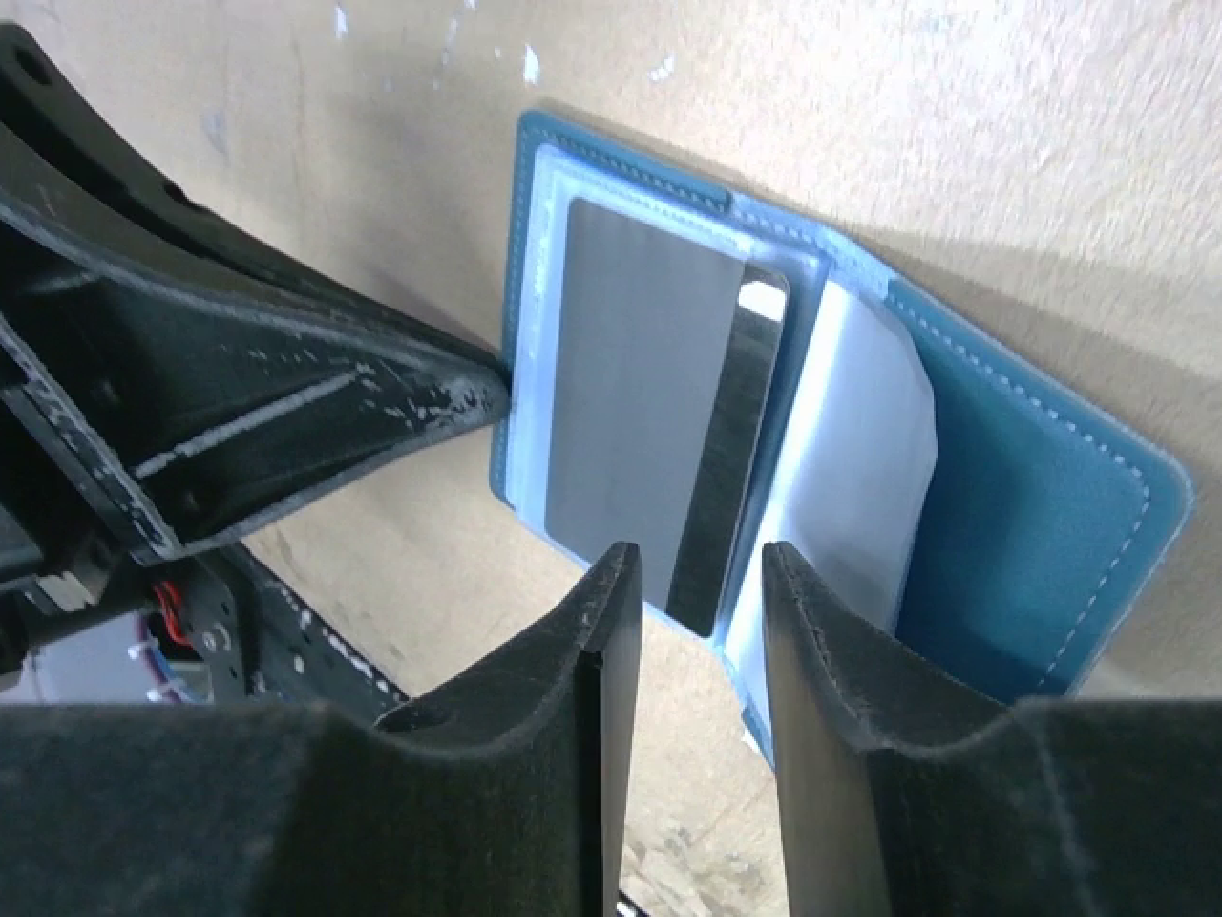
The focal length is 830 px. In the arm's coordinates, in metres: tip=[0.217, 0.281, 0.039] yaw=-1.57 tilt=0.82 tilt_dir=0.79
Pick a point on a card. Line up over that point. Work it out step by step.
Card: at (638, 411)
Going straight down, the gripper lands at: (770, 516)
Offset right in the picture ≈ -0.032 m
Offset up in the picture ≈ 0.017 m
Picture right, in the arm's axes = (cos(yaw), sin(yaw)) = (cos(-1.57), sin(-1.57)) = (0.001, -1.000)
Picture up, in the arm's axes = (-sin(yaw), cos(yaw)) = (1.000, 0.001)
Move = offset right × picture right + offset up × picture up = -0.032 × (0.001, -1.000) + 0.017 × (1.000, 0.001) = (0.017, 0.032) m
Target = tip + move = (0.217, 0.281) + (0.017, 0.032) = (0.234, 0.313) m
Distance to move = √(0.017² + 0.032²) = 0.036 m
Already lined up (within 0.02 m)? 0.036 ≥ 0.02, so no
